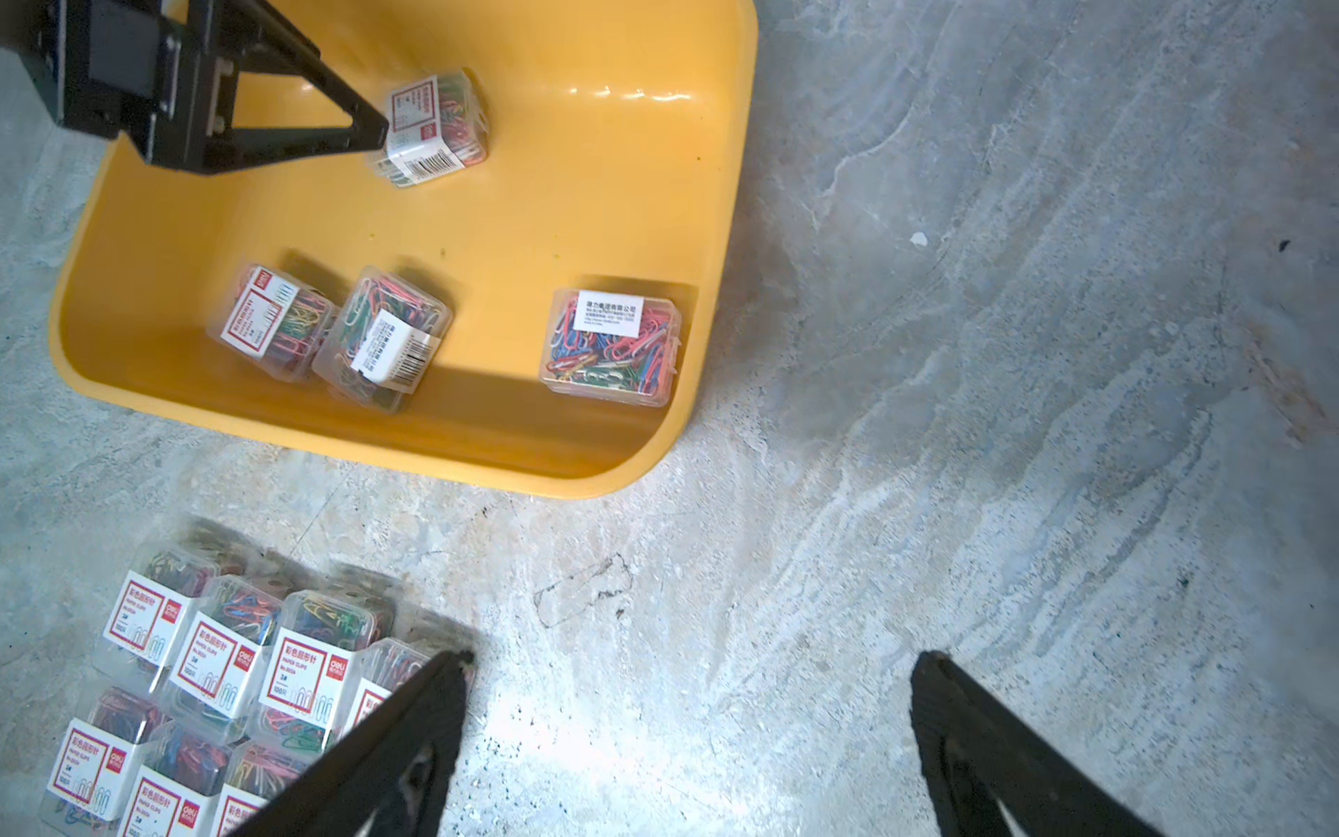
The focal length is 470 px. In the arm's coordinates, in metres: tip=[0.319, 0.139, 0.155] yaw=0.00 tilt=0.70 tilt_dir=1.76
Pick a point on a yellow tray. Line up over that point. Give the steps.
Yellow tray: pixel (616, 85)
Where the gripper would land: (727, 588)
Offset right in the image ≈ -0.065 m
Offset up in the image ≈ 0.279 m
Image right, in the arm's axes = (cos(yaw), sin(yaw)) = (cos(0.00), sin(0.00)) = (1.000, 0.000)
Image up, in the arm's axes = (-sin(yaw), cos(yaw)) = (0.000, 1.000)
Move = offset right × image right + offset up × image up = -0.065 × (1.000, 0.000) + 0.279 × (0.000, 1.000) = (-0.065, 0.279) m
Goal = tip + move = (0.319, 0.139) + (-0.065, 0.279) = (0.254, 0.418) m
Length of the move = √((-0.065)² + 0.279²) = 0.286 m
Already lined up (within 0.02 m)? 0.286 ≥ 0.02, so no
